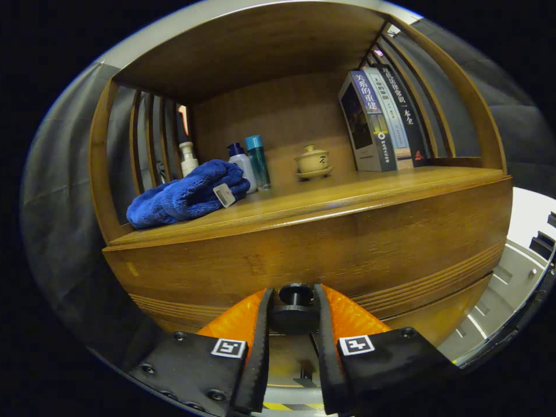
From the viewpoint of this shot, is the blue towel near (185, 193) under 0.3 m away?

Yes.

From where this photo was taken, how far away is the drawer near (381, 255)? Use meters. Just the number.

0.132

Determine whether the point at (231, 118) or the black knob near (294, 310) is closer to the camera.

black knob near (294, 310)

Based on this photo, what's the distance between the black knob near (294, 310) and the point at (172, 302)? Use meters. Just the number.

0.171

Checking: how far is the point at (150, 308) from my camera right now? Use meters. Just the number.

0.193

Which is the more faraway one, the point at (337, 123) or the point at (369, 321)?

point at (337, 123)

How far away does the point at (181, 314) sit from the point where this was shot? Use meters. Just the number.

0.180

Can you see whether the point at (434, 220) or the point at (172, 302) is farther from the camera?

point at (172, 302)

